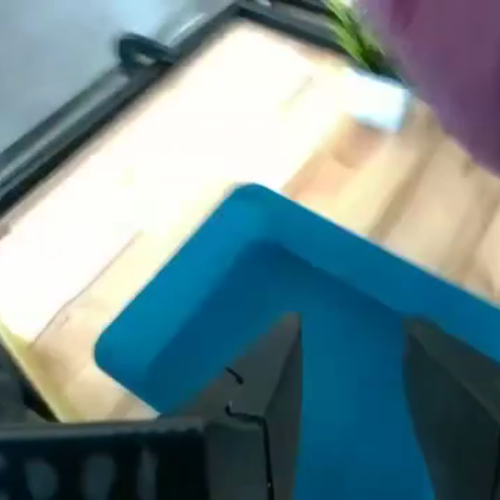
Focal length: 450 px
| the blue bin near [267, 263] left or right of hand | left |
| fingertip advance needed to reach the blue bin (mm) | 288 |
